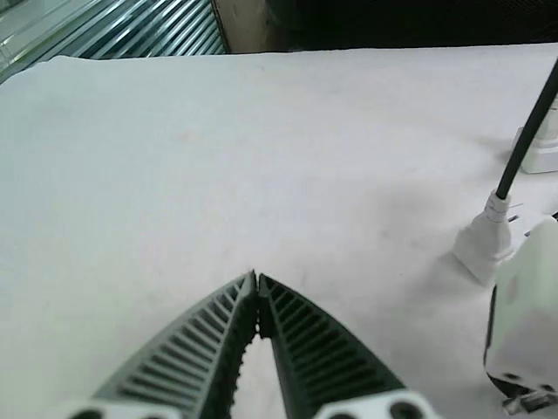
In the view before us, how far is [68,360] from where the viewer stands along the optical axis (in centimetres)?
19.9

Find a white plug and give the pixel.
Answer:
[481, 249]

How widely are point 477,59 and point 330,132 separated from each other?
13.1 cm

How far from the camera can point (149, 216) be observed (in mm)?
247

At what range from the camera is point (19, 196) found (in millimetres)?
276

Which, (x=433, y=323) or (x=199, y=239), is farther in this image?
(x=199, y=239)

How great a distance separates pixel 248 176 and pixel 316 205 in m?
0.050

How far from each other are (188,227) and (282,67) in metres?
0.162

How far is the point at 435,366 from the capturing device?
175mm

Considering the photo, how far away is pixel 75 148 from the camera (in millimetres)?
300

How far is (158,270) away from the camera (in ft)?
0.733

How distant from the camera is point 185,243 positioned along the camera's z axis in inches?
9.10

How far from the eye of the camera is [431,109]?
270mm

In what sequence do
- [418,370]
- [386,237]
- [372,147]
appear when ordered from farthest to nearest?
1. [372,147]
2. [386,237]
3. [418,370]

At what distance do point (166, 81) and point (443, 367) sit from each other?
0.290 m

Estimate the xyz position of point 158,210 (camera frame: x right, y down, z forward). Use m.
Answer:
(-0.070, 0.004, 0.249)

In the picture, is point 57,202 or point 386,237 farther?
point 57,202

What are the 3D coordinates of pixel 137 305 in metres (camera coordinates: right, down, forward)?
(-0.070, 0.054, 0.212)
